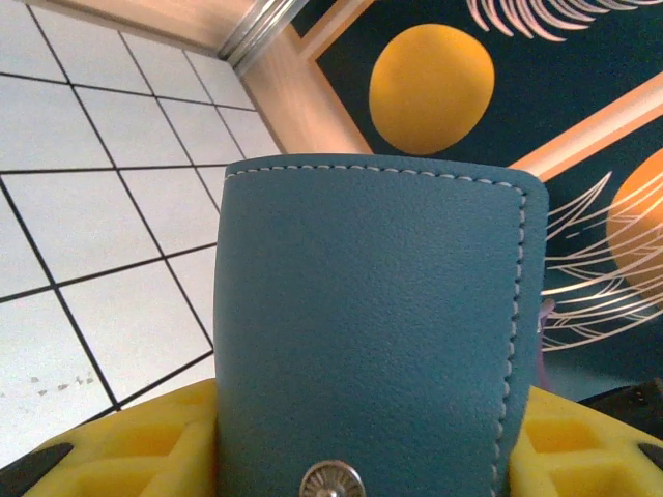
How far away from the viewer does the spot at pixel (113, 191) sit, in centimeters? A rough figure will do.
38 cm
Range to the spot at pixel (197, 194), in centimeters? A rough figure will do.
46 cm
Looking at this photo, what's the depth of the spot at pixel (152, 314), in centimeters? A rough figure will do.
35 cm
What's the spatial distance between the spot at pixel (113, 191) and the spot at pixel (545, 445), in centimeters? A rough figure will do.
40 cm
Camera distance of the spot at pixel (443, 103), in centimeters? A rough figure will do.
58 cm
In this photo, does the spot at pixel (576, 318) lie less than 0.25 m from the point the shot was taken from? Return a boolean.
false
